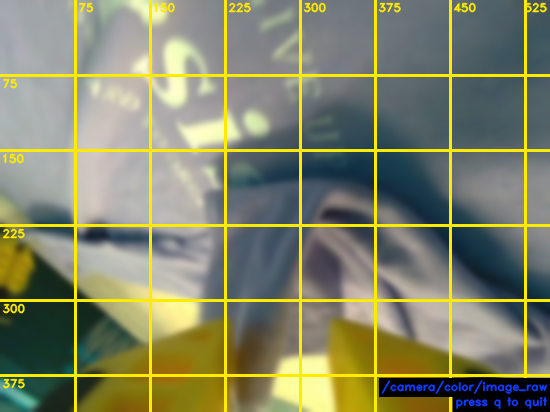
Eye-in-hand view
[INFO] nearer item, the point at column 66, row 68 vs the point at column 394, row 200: The point at column 394, row 200.
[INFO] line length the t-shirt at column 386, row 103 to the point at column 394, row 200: 27 mm.
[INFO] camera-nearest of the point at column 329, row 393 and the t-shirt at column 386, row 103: The t-shirt at column 386, row 103.
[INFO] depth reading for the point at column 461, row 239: 101 mm.
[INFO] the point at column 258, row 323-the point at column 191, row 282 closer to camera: The point at column 258, row 323.
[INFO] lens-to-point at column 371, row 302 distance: 127 mm.
